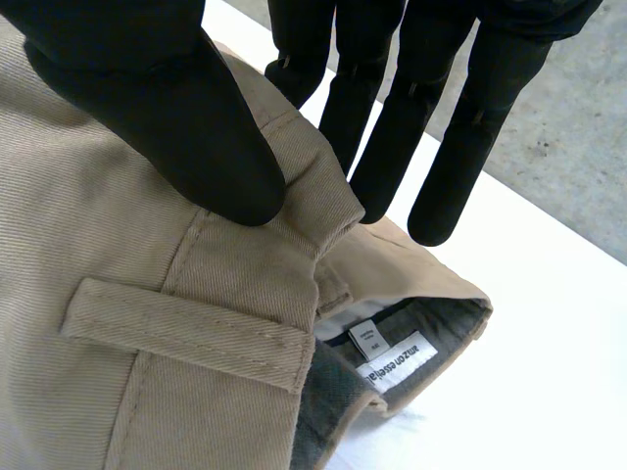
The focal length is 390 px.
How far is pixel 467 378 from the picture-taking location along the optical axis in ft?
0.73

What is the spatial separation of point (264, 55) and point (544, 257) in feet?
1.55

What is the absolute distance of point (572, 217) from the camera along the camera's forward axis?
0.55 metres

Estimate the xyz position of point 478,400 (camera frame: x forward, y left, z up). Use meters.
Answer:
(0.214, -0.094, -0.095)

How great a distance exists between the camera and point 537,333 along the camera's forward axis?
291mm

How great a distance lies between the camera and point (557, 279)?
0.38 m

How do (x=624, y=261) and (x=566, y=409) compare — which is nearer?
(x=566, y=409)

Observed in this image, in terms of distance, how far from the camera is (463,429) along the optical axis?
0.641ft

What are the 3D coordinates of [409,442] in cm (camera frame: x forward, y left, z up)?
(17.7, -4.6, -9.7)

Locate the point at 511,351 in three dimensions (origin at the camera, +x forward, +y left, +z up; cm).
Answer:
(26.1, -13.8, -8.1)

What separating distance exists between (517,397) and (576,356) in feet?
0.32

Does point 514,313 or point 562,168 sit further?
point 562,168

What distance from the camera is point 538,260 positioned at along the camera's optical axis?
0.40 meters

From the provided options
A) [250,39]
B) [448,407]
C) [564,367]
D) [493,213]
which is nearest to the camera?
[448,407]

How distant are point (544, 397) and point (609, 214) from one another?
409 mm

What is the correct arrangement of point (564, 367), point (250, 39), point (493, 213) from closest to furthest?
point (564, 367) → point (493, 213) → point (250, 39)

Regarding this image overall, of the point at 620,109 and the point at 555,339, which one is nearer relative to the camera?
the point at 555,339

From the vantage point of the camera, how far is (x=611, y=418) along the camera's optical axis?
25.1 centimetres

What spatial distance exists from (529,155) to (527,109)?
0.07 m

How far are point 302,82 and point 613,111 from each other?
1.751ft

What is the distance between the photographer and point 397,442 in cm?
17.4

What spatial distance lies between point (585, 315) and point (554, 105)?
0.32 m

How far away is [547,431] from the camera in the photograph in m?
0.22
